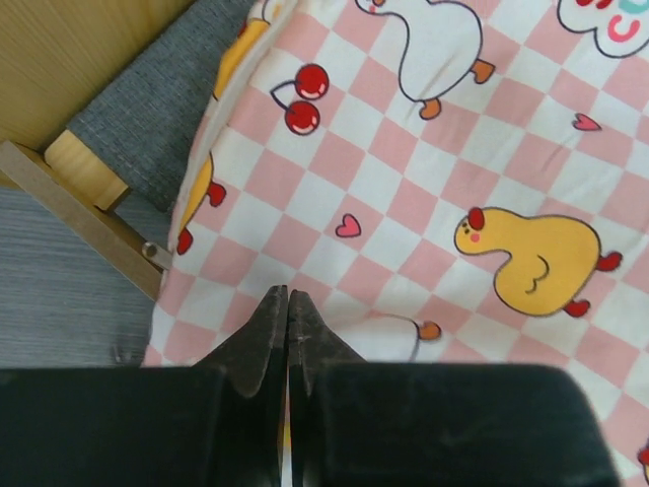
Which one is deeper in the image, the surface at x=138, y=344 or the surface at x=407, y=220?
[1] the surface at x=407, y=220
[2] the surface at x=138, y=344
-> [2]
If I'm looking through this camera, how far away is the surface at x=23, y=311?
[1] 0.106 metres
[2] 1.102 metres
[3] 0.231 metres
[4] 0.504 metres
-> [3]
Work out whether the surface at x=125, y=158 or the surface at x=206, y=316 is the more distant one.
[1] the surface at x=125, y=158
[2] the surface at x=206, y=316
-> [1]
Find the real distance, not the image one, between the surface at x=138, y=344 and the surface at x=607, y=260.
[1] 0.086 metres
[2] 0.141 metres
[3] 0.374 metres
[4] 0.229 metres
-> [4]
